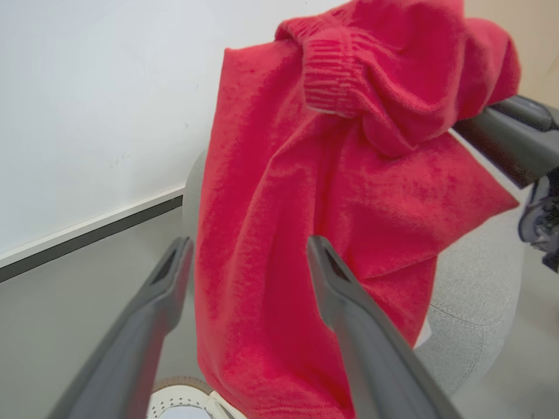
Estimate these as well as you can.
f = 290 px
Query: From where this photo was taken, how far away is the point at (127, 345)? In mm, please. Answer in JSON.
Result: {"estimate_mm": 60}
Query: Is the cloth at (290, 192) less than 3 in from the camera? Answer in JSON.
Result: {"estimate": false}
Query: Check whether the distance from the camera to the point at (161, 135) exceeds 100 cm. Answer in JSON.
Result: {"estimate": false}
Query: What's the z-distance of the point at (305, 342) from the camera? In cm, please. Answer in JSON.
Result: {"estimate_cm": 13.5}
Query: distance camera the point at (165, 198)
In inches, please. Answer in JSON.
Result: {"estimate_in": 32.0}
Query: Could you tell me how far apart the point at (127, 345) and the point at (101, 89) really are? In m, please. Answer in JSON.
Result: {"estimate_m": 0.629}
